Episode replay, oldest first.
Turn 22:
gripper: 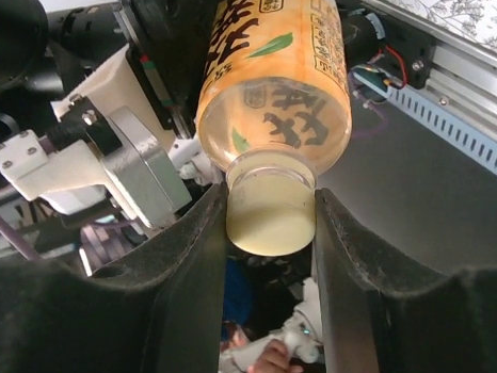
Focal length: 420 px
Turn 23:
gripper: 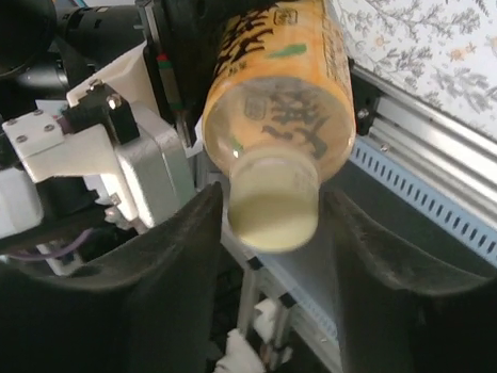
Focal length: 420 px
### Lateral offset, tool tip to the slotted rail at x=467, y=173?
Right: 8.2 inches

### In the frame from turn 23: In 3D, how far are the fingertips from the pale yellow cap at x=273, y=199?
0.8 inches

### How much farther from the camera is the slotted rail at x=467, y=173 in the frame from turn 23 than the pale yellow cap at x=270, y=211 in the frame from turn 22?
12.9 inches

